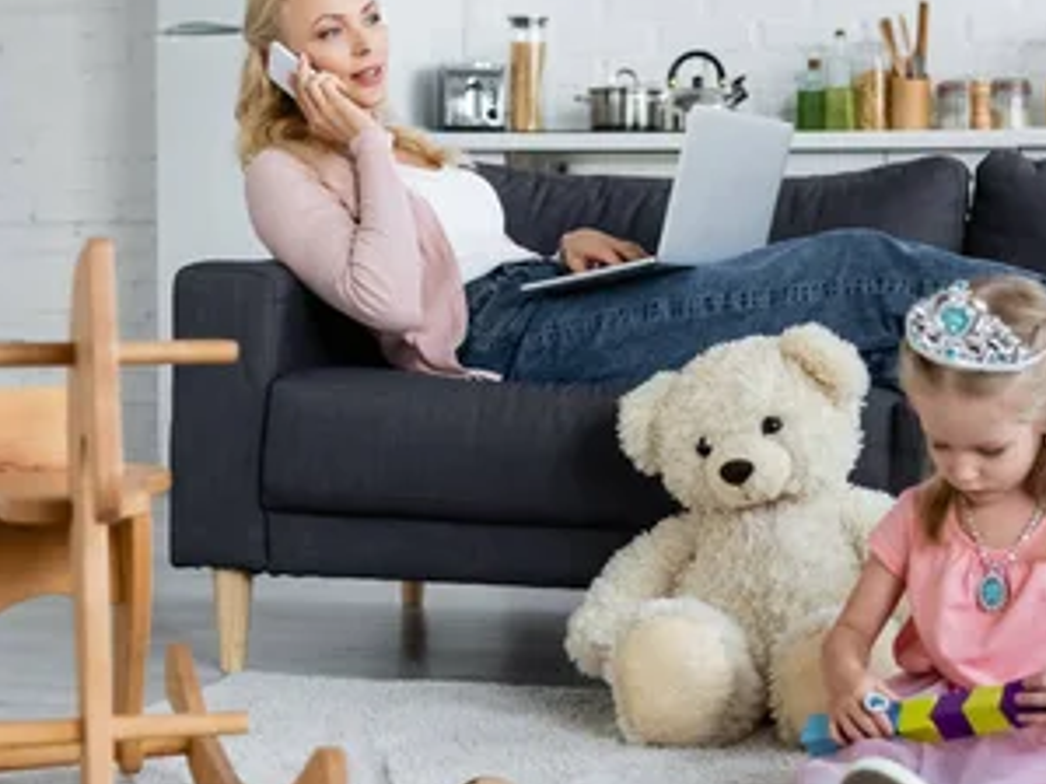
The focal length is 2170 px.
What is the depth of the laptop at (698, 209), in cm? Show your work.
Opposite edges: (523, 291), (793, 127)
Physical span ≈ 42.9 cm
Apparent span = √((793 - 523)² + (291 - 127)²) = 316 px
Distance = focal length · physical span / apparent span = 2170 · 42.9 / 316 = 294.6 cm
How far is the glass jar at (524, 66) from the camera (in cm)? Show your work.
Opposite edges: (528, 14), (524, 133)
Physical span ≈ 29.0 cm
Apparent span = √((528 - 524)² + (133 - 14)²) = 119 px
Distance = focal length · physical span / apparent span = 2170 · 29.0 / 119 = 528.8 cm
